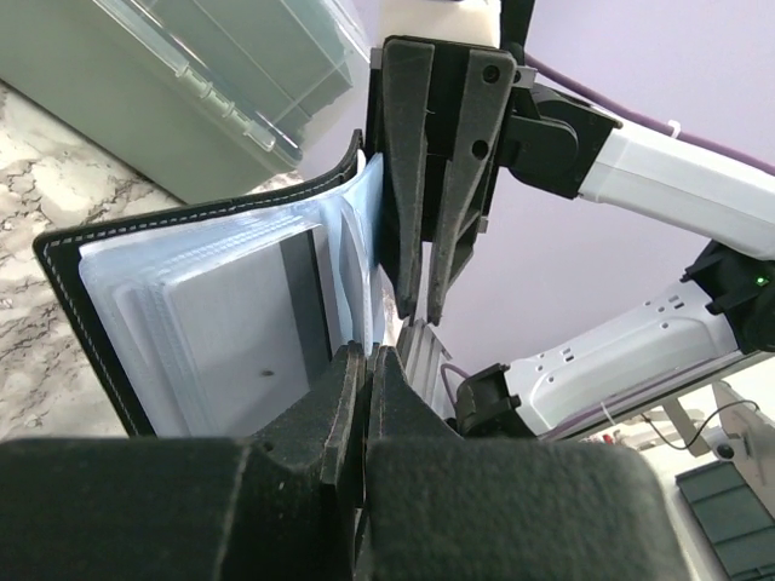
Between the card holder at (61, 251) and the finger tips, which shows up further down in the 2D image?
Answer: The finger tips.
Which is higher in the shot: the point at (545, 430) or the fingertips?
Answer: The fingertips.
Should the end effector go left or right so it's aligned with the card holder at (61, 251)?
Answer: Left.
